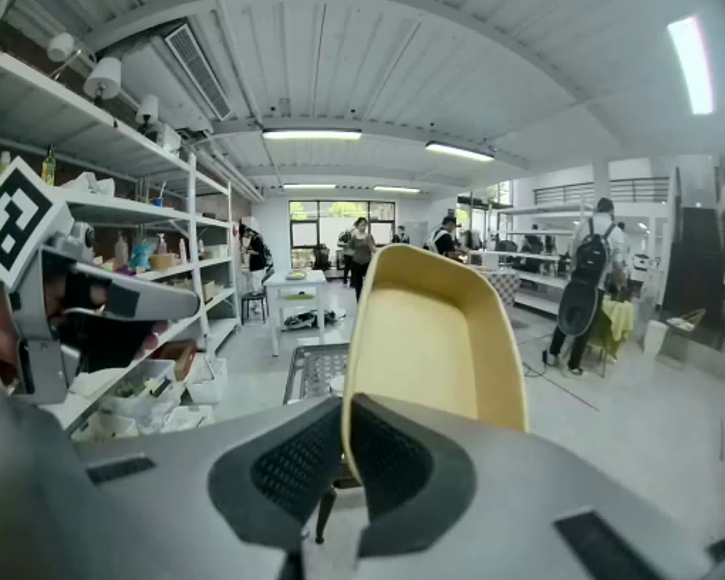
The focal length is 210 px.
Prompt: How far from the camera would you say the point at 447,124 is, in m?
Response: 2.56 metres.

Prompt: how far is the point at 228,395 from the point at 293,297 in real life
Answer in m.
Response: 1.09 metres.

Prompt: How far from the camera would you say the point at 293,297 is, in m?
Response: 2.11 metres.

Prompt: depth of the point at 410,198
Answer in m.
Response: 5.33 metres.

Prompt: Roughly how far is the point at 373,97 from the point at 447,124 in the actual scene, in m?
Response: 1.23 metres.

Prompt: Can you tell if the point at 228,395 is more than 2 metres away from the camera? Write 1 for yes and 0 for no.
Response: 0

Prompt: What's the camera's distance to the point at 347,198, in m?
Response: 5.07 metres.

